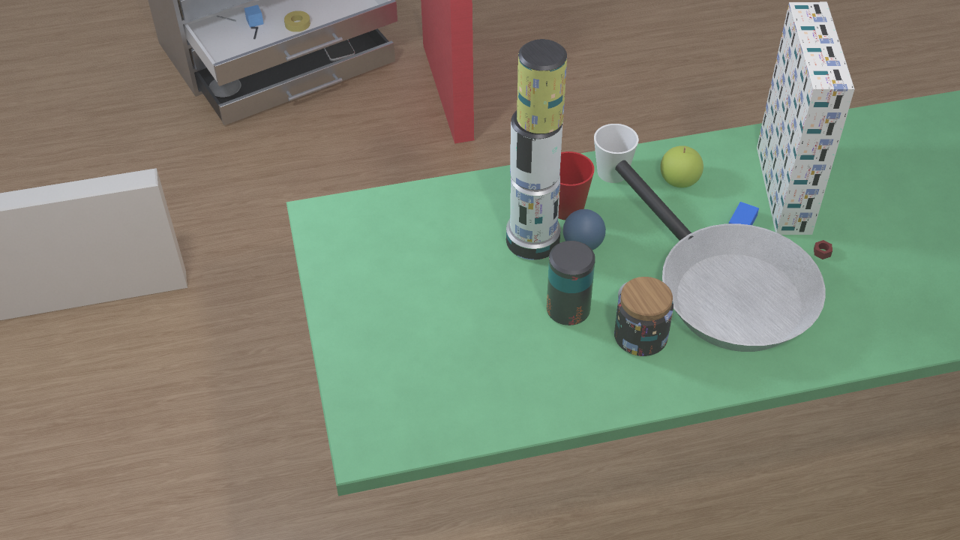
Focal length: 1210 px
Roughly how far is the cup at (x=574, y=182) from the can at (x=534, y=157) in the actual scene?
24cm
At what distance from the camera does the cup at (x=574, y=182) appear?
196cm
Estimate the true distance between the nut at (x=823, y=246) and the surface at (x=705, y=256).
19cm
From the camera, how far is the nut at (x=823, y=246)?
190cm
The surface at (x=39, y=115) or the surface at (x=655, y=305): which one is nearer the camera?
the surface at (x=655, y=305)
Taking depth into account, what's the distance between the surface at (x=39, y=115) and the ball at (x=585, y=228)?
207cm
